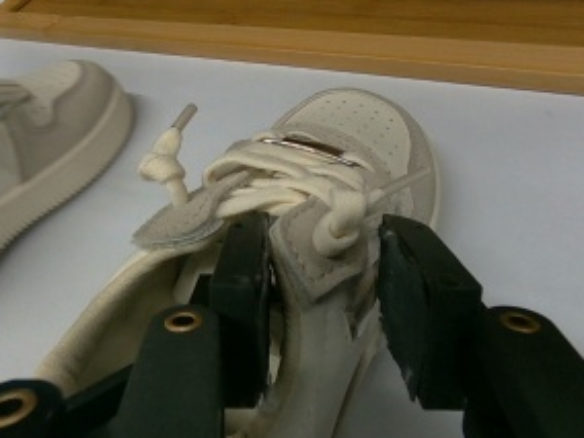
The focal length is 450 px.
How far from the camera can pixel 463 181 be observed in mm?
176

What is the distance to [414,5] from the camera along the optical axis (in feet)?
0.798

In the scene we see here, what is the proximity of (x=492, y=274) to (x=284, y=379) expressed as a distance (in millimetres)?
96

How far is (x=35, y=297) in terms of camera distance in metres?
0.183

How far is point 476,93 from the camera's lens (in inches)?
7.97

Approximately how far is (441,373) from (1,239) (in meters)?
0.194

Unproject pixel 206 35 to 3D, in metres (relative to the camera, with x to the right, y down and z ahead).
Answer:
(-0.050, -0.107, 0.261)

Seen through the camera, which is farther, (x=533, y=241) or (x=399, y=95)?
(x=399, y=95)

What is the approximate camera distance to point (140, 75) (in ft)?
0.872

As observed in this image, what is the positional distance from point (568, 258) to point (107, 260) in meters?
0.174

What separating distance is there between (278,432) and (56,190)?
0.171 meters

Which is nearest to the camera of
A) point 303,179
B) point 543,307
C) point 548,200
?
point 303,179

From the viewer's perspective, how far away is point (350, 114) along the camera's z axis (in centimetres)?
16.7

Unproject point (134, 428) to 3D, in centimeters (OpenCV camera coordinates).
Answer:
(-1.7, 2.3, 4.9)

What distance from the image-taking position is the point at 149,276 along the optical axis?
123 millimetres

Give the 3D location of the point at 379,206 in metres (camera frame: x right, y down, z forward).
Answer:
(0.024, -0.003, 0.123)

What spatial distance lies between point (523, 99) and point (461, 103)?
25 mm

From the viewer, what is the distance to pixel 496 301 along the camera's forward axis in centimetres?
14.6

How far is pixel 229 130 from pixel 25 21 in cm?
21.8

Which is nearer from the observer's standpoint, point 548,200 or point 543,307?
point 543,307

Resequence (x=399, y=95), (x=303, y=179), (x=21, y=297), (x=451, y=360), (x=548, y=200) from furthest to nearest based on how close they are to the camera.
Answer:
(x=399, y=95), (x=21, y=297), (x=548, y=200), (x=303, y=179), (x=451, y=360)

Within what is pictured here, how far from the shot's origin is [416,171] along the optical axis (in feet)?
0.495
